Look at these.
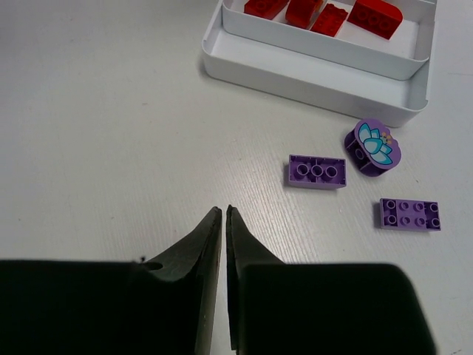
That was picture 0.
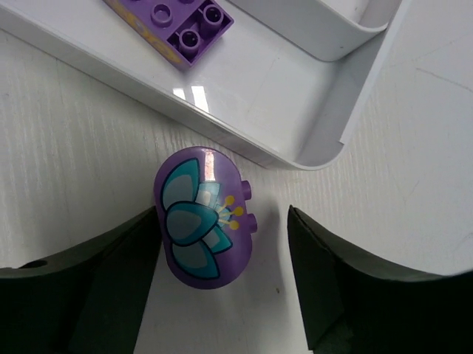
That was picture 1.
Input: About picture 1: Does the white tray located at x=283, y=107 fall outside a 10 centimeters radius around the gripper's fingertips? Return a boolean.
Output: False
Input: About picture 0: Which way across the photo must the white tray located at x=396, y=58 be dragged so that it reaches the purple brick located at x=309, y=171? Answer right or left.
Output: Left
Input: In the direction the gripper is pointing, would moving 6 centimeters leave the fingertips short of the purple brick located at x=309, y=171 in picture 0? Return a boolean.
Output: True
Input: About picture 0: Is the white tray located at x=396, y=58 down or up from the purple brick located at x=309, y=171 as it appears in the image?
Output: Up
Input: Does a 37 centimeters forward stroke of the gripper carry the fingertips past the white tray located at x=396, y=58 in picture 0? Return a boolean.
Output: True
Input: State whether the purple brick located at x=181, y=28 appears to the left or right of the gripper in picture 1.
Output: Left
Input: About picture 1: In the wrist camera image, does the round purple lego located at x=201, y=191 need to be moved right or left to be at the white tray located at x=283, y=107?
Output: Right
